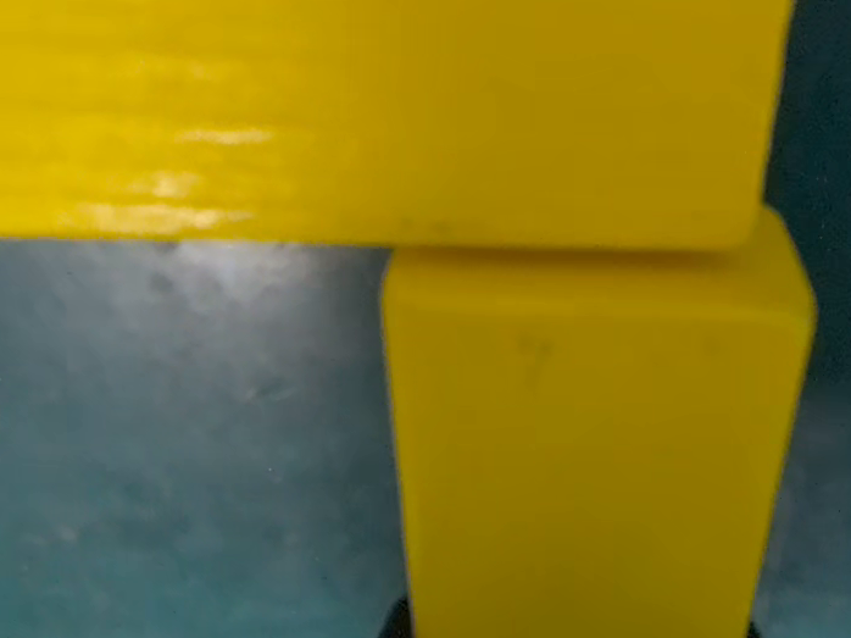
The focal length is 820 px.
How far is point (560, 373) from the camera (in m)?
0.060
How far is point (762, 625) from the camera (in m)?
0.098
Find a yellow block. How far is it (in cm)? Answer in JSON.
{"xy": [589, 495], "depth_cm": 6.5}
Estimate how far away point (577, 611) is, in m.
0.072
